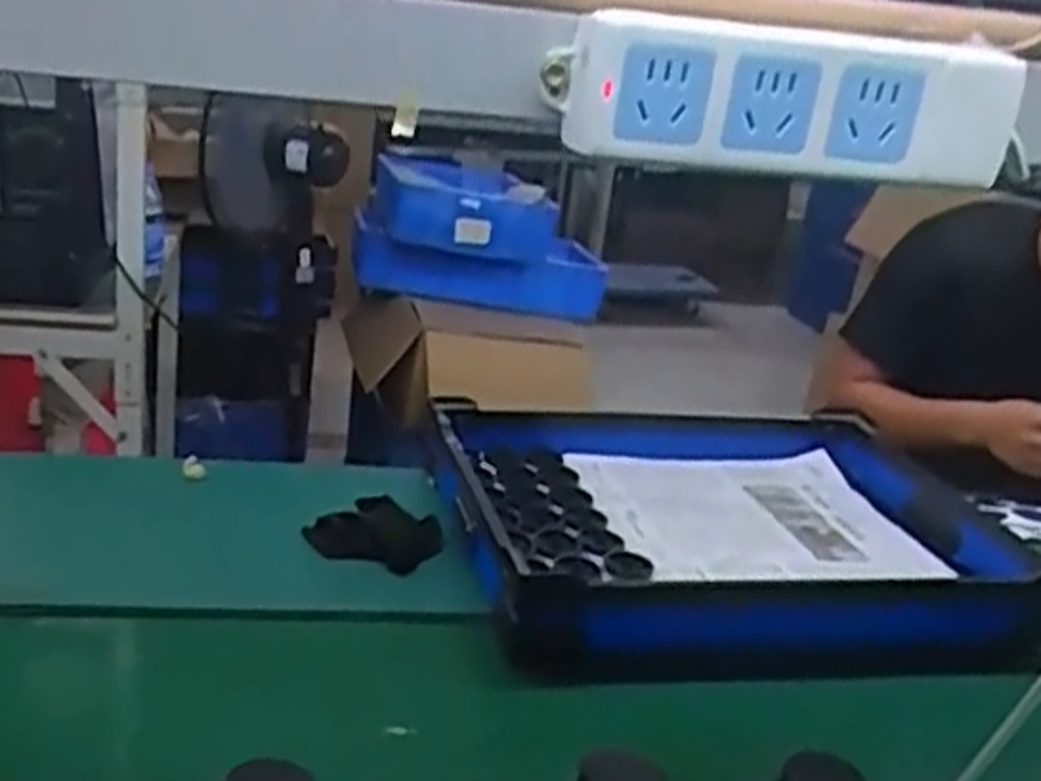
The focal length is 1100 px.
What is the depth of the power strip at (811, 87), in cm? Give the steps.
Edges: (539, 82), (1014, 127)
True size ≈ 18.2 cm
Size in pixels = √((1014 − 539)² + (127 − 82)²) = 477 px
Distance from the camera = focal length × true size / size in pixels = 1100 × 18.2 / 477 = 42.0 cm
